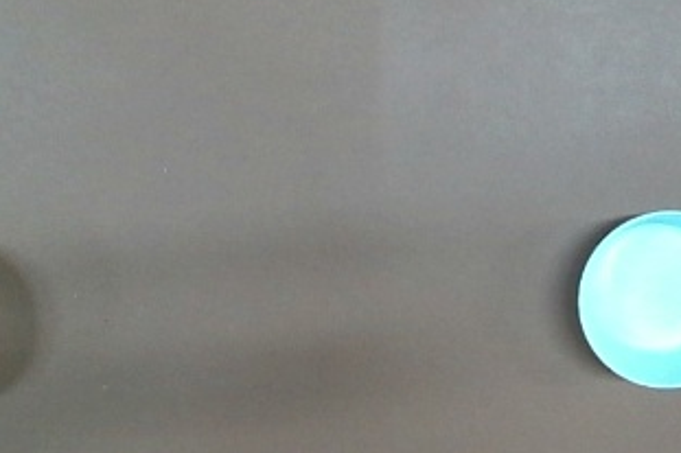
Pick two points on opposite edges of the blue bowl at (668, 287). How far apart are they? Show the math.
Real size ≈ 12.2 cm
Edges: (668, 211), (668, 388)
Apparent size = 388 - 211 = 177 px
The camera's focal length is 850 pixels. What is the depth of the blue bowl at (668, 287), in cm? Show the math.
Depth = focal length × real size / apparent size = 850 × 12.2 / 177 = 58.6 cm
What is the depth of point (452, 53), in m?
0.589
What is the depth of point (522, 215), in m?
0.598
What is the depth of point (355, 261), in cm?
60.3
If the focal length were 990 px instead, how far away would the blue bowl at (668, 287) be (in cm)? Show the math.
Depth = focal length × real size / apparent size = 990 × 12.2 / 177 = 68.2 cm
